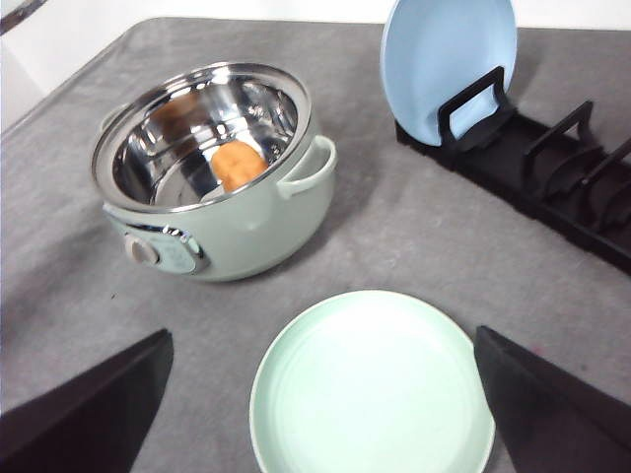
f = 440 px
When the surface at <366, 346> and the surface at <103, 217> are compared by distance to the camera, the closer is the surface at <366, 346>.
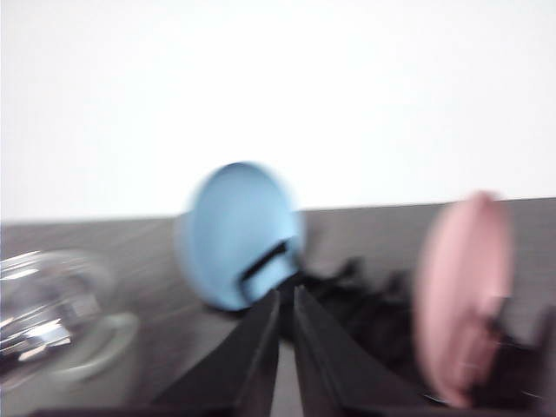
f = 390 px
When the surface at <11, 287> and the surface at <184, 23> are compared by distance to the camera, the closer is the surface at <11, 287>.
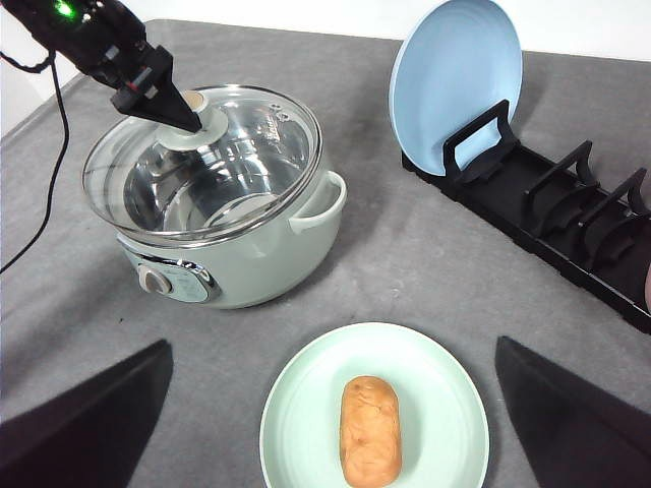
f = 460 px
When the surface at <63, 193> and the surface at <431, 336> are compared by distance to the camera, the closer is the surface at <431, 336>.
